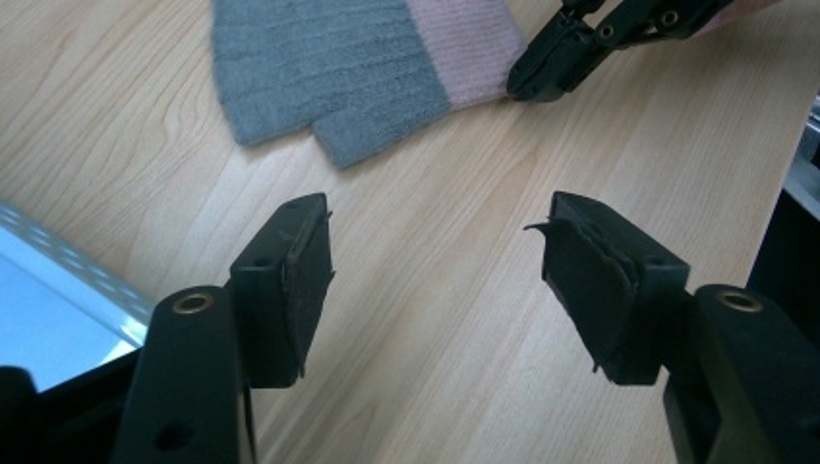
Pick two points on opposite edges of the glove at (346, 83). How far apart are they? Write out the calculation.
Actual span ≈ 14.3 cm
Opposite edges: (215, 83), (503, 83)
Span in the image = 503 − 215 = 288 px
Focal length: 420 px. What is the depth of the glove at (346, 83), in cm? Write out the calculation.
Distance from the camera = focal length × actual span / span in the image = 420 × 14.3 / 288 = 20.9 cm
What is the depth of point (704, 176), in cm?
21.9
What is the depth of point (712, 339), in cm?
6.1
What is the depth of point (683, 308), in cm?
7.2
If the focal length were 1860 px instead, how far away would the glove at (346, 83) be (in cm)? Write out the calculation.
Distance from the camera = focal length × actual span / span in the image = 1860 × 14.3 / 288 = 92.4 cm
